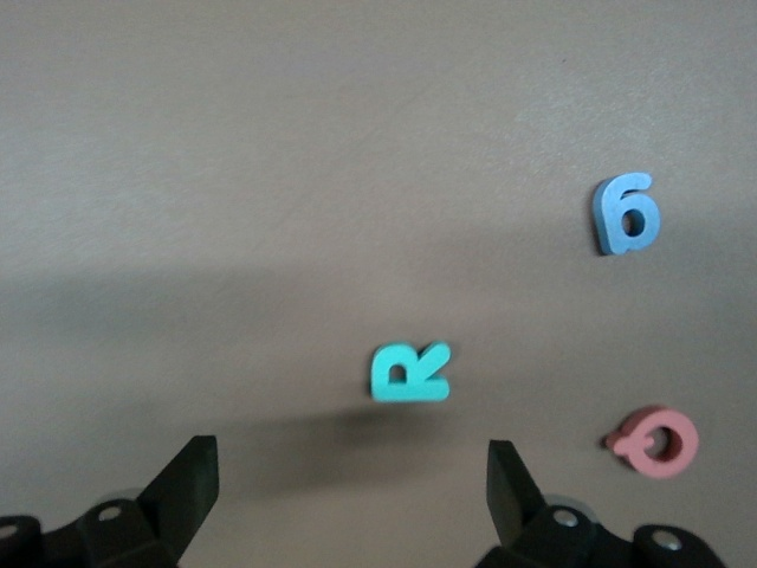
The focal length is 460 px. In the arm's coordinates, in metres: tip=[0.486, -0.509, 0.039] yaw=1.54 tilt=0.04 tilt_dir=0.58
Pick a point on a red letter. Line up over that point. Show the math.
Red letter: pixel (654, 440)
Going straight down, the gripper lands at: (357, 413)
Error right in the image: about 0.139 m
Error up in the image: about -0.017 m
Image right, in the arm's axes = (cos(yaw), sin(yaw)) = (cos(1.54), sin(1.54)) = (0.031, 1.000)
Image up, in the arm's axes = (-sin(yaw), cos(yaw)) = (-1.000, 0.031)
Move = error right * image right + error up * image up = 0.139 * (0.031, 1.000) + (-0.017) * (-1.000, 0.031) = (0.021, 0.138) m
Target = tip + move = (0.486, -0.509) + (0.021, 0.138) = (0.507, -0.371) m
Length of the move = sqrt(0.021^2 + 0.138^2) = 0.140 m
Lined up to begin with (within 0.02 m)? 0.140 >= 0.02, so no
